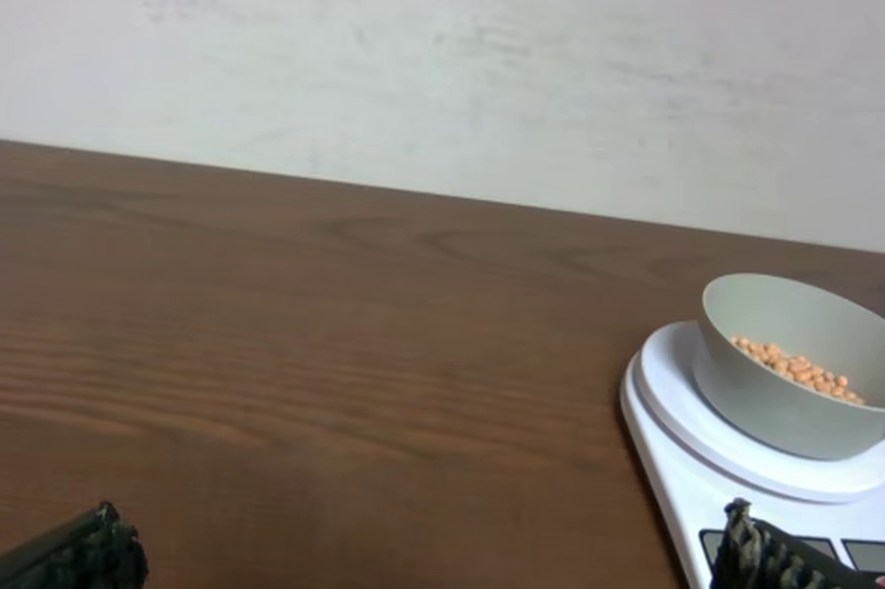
Euclidean distance to the white scale at (850, 503) from fingertips	30 centimeters
